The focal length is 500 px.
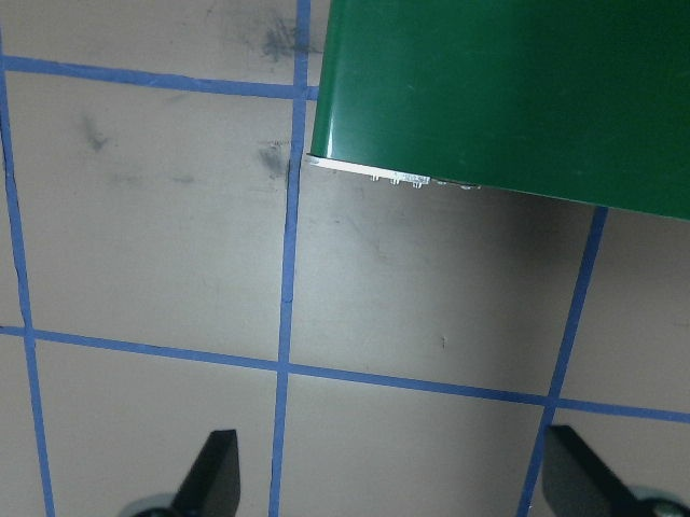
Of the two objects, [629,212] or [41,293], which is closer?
[629,212]

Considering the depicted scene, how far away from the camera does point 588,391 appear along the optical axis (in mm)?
436

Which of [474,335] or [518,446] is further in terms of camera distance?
[518,446]

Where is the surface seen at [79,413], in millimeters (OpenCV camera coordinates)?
(-266, 153, 488)

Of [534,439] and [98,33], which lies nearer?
[98,33]

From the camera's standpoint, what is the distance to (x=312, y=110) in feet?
1.26

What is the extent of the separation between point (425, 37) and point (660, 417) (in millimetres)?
383

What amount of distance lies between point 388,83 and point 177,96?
0.590 ft

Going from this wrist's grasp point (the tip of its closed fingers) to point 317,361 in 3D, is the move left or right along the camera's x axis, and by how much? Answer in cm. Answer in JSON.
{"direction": "left", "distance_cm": 4.1}

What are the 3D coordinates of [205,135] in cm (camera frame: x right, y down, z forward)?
(-11.5, -9.8, 39.7)

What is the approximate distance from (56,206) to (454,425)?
40.1cm

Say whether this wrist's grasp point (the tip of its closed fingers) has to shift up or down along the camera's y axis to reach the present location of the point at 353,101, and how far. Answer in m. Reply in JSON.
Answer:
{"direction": "up", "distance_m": 0.156}

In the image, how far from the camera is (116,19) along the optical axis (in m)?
0.38

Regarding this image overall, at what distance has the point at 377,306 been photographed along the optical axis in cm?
42.9

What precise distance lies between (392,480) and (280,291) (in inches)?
8.59

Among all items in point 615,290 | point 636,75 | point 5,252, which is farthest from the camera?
point 5,252

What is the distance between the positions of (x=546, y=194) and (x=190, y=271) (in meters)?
0.29

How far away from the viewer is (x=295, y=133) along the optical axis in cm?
39.0

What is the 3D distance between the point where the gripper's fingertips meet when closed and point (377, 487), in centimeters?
36.5

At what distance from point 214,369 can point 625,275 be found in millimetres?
364

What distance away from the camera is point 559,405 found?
44.2cm

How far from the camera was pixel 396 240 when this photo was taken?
1.344ft

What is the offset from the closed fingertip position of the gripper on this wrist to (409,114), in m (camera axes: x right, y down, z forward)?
(0.025, -0.148, 0.150)

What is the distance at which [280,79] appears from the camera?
37.9 centimetres

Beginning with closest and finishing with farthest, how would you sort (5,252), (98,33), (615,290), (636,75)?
(636,75) → (98,33) → (615,290) → (5,252)

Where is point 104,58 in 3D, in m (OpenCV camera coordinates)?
(-0.191, -0.155, 0.386)

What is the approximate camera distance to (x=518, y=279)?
41.1cm
